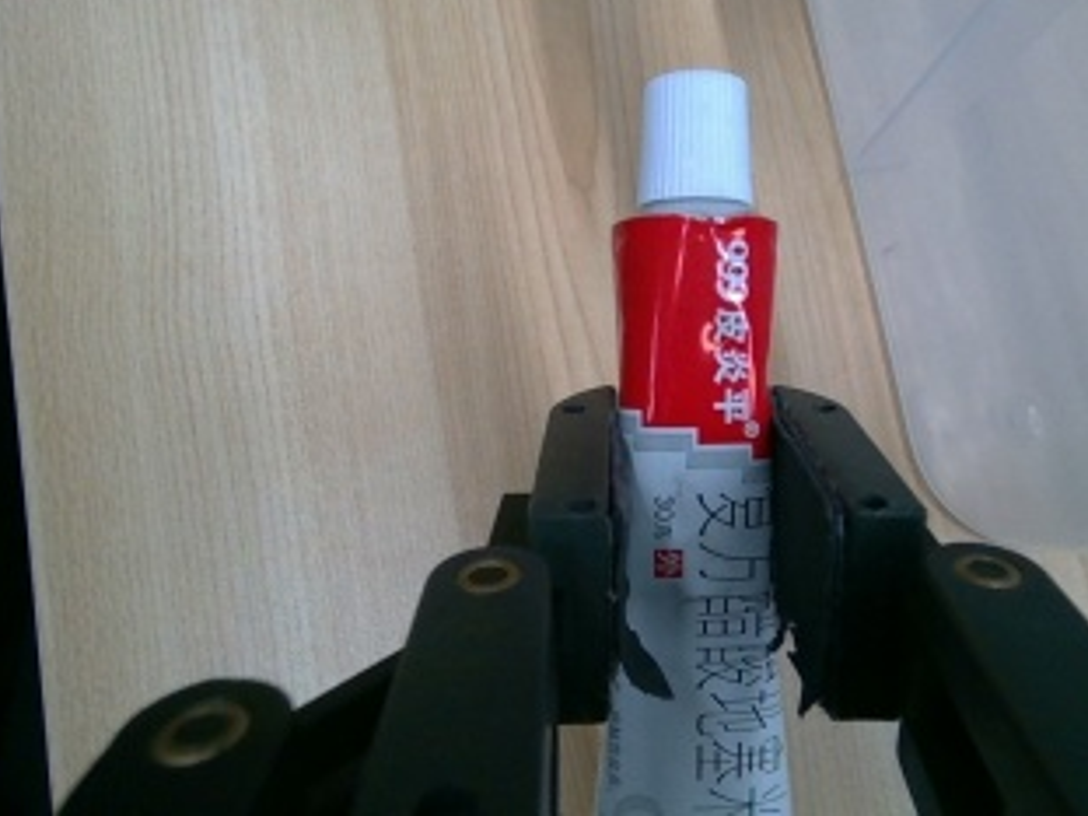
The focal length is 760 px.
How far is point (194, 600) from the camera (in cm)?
14.9
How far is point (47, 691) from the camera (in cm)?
14.3
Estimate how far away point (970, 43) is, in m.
0.189
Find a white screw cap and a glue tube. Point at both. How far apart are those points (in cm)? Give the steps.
White screw cap: at (697, 134), depth ≈ 8.5 cm
Glue tube: at (697, 744), depth ≈ 8.7 cm
Difference in the image plane ≈ 6.9 cm
Depth difference = 8.7 - 8.5 = 0.2 cm
Distance = √(difference in the image plane² + depth difference²) = √(6.9² + 0.2²) = 6.9 cm
